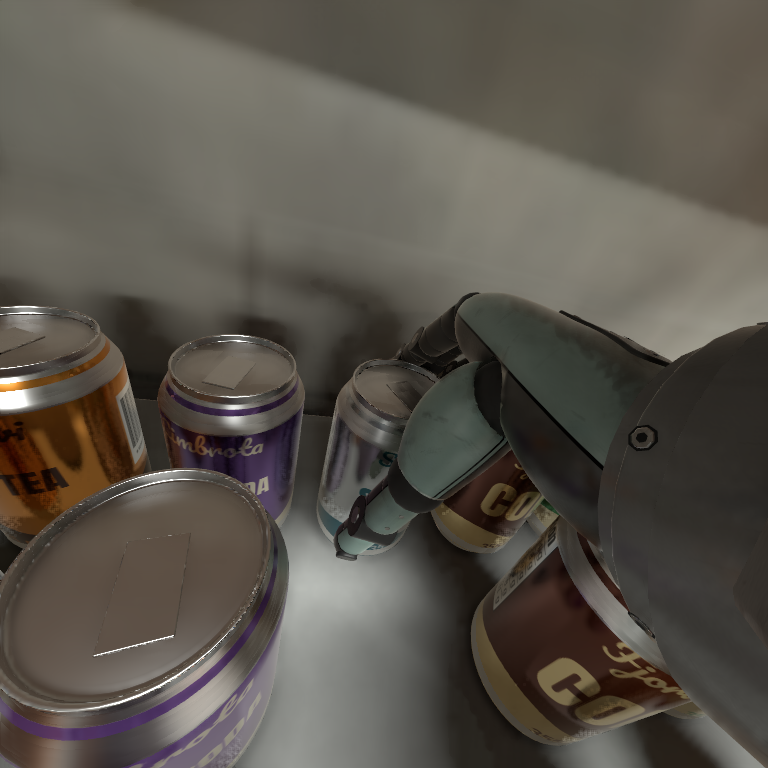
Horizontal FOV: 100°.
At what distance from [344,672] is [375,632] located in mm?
24

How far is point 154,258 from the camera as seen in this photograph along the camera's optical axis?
23.6cm

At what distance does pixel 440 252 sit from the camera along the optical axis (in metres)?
0.26

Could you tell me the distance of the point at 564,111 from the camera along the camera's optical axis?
0.22 meters

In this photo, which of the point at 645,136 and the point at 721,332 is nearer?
the point at 645,136

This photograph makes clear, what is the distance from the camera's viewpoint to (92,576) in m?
0.07

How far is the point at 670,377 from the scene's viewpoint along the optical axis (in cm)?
4.8

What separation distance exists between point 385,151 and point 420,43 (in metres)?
0.06

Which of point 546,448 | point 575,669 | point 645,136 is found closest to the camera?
point 546,448

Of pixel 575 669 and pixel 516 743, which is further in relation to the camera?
pixel 516 743

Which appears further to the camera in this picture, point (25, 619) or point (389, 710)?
point (389, 710)

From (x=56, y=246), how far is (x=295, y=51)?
0.21 meters

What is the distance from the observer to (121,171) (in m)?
0.20

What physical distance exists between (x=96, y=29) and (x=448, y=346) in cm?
25.3

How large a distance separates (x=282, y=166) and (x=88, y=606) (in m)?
0.24

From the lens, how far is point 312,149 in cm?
21.1

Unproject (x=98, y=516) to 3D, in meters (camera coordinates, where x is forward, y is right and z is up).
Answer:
(0.085, -0.076, -0.035)

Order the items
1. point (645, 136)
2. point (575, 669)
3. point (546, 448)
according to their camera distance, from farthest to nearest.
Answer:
1. point (645, 136)
2. point (575, 669)
3. point (546, 448)

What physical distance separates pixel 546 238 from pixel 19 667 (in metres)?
0.34

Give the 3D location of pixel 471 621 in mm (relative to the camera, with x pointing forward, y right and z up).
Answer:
(195, 54, -146)

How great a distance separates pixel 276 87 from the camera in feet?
0.63

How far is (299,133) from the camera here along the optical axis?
0.673 feet

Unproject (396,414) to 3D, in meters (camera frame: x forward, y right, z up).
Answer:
(0.151, 0.006, -0.015)
